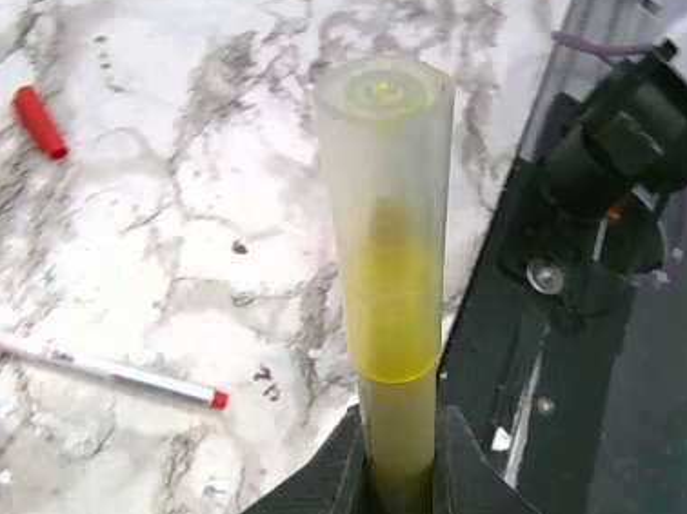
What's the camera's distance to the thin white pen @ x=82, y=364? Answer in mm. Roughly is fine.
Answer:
366 mm
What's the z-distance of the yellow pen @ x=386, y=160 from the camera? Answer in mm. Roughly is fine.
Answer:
63 mm
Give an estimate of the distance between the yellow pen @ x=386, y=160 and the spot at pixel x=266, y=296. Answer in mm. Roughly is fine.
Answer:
368 mm
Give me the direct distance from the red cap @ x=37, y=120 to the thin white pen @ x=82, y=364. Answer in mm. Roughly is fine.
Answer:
141 mm
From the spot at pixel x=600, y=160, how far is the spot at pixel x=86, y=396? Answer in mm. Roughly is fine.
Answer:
355 mm
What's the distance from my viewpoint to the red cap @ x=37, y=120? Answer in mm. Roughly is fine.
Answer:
419 mm
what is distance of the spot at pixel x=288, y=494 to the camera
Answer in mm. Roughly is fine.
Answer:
95 mm
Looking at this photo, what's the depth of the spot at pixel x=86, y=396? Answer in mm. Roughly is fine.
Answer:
367 mm
